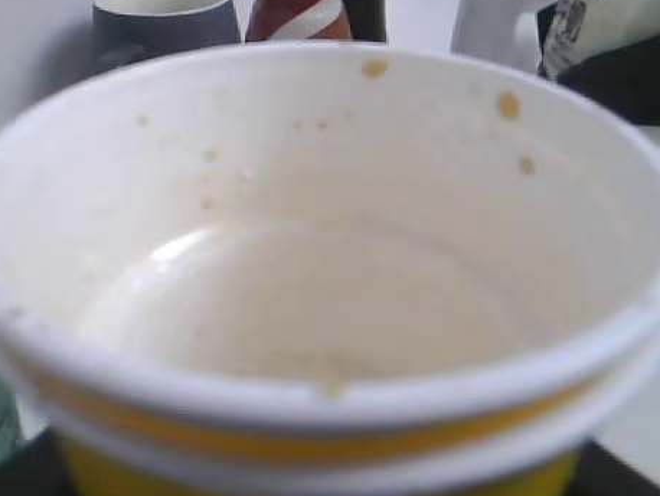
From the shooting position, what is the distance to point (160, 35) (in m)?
0.368

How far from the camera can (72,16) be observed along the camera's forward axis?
43.5 cm

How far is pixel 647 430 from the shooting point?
241 mm

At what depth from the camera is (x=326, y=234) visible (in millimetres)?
114

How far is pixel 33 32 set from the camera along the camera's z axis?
0.415m

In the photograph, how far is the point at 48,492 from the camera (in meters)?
0.072

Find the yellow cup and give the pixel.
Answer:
(322, 320)

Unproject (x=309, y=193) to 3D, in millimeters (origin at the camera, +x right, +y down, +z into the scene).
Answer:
(-3, -9, 112)

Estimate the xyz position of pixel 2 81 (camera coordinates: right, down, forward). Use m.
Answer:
(-0.193, -0.098, 0.406)

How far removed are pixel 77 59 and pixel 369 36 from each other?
19.1cm

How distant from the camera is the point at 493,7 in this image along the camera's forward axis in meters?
0.405

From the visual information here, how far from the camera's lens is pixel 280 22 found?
0.298 metres
